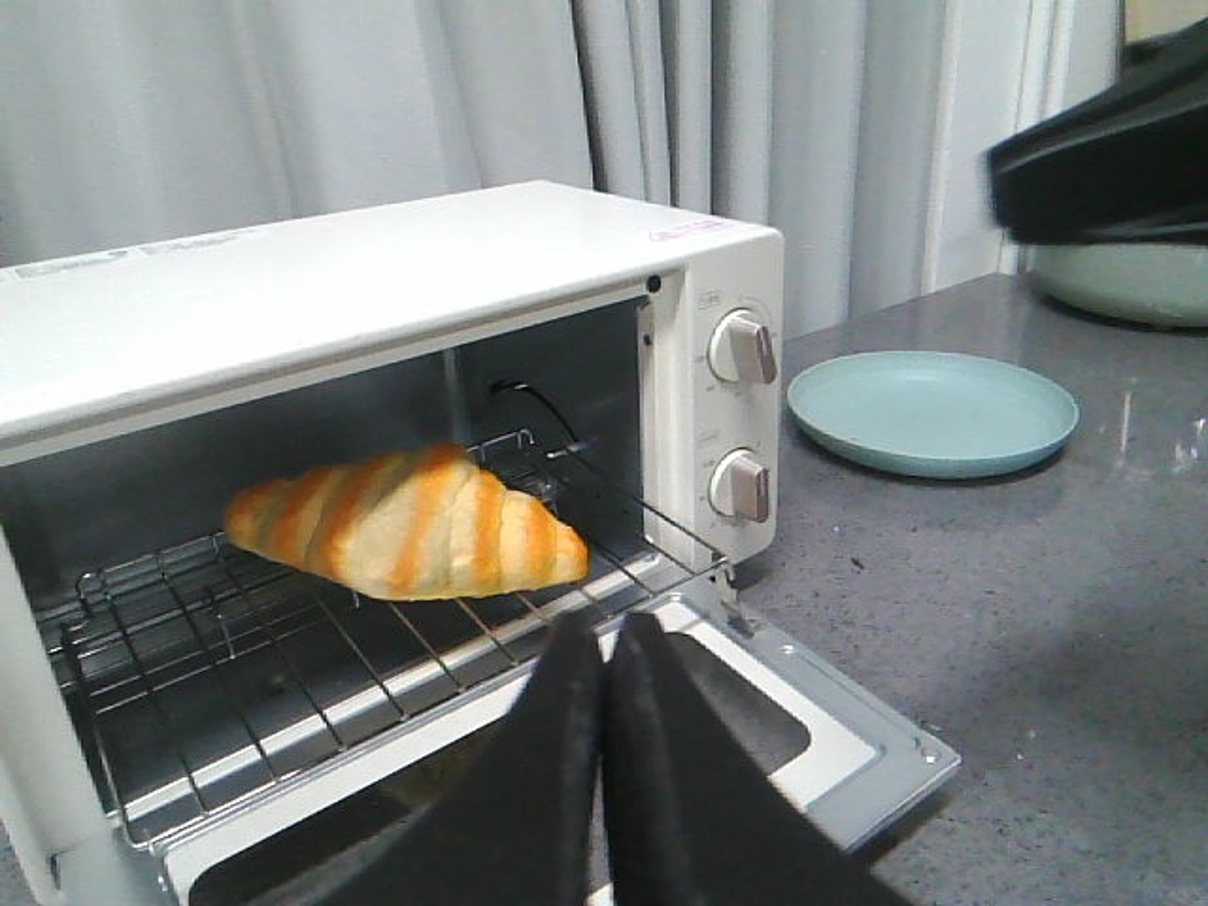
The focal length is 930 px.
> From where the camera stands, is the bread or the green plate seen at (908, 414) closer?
The bread is in front.
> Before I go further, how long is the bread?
My estimate is 0.149 m.
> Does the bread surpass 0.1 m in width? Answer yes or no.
No.
